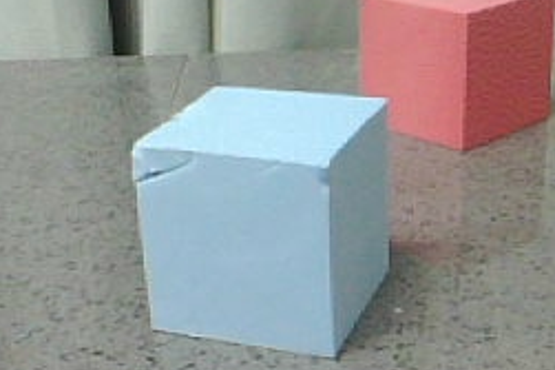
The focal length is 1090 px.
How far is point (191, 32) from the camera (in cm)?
62.2
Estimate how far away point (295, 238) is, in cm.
30.4
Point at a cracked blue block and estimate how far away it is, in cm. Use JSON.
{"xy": [262, 220], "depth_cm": 30.6}
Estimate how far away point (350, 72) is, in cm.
57.6
